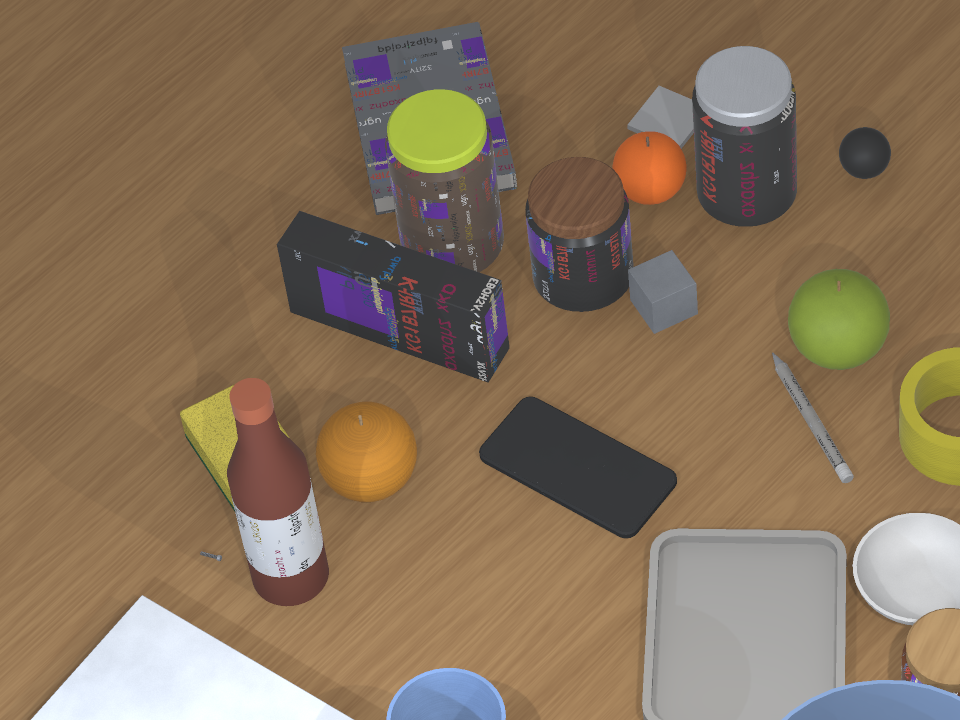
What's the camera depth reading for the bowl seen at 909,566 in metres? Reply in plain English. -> Depth: 2.63 m.
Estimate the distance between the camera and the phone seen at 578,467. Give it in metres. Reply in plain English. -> The depth is 2.70 m.
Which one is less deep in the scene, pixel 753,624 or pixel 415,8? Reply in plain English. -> Should be pixel 753,624.
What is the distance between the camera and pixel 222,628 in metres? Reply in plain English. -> The depth is 2.65 m.
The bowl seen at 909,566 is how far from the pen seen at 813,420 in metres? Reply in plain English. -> I get 0.15 m.
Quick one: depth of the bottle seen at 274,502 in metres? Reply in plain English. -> About 2.55 m from the camera.
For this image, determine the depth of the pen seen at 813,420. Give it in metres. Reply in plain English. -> 2.71 m from the camera.
